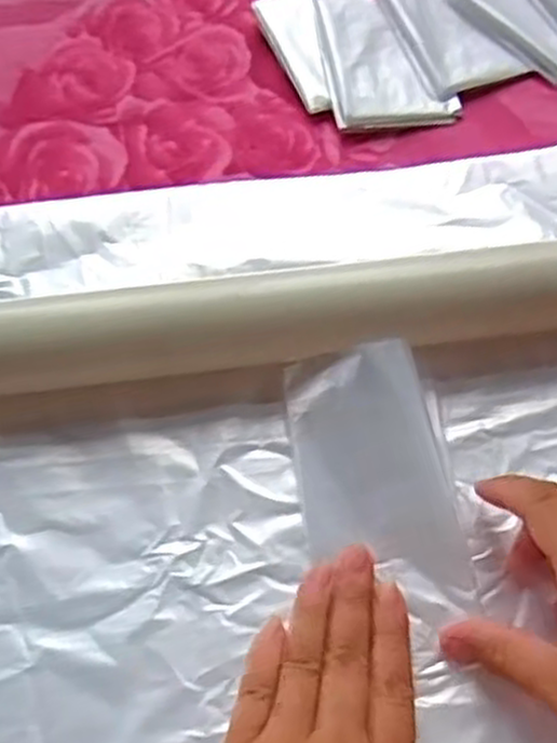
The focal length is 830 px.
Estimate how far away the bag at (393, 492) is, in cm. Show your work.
Edge pixels: (396, 338), (451, 613)
Actual size: about 11.2 cm
Size in pixels = sqrt((451 - 396)^2 + (613 - 338)^2) = 280 px
Distance = focal length * actual size / size in pixels = 830 * 11.2 / 280 = 33.2 cm
